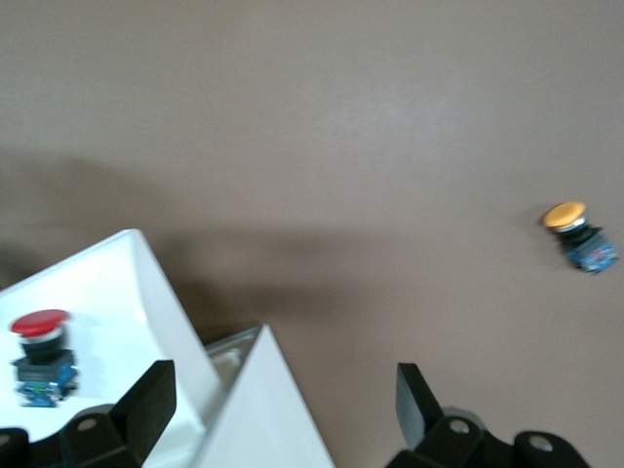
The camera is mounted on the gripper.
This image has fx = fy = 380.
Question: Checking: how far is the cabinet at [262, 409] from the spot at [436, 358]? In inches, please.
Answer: About 9.2 inches, straight-line.

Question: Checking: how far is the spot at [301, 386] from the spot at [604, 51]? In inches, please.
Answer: About 20.7 inches, straight-line.

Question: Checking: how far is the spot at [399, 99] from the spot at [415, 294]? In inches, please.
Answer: About 9.1 inches, straight-line.

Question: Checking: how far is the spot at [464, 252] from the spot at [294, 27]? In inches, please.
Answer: About 12.8 inches, straight-line.

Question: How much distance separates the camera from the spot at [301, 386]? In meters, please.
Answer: 0.496 meters, roughly.

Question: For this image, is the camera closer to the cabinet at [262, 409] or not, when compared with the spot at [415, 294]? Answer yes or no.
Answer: yes

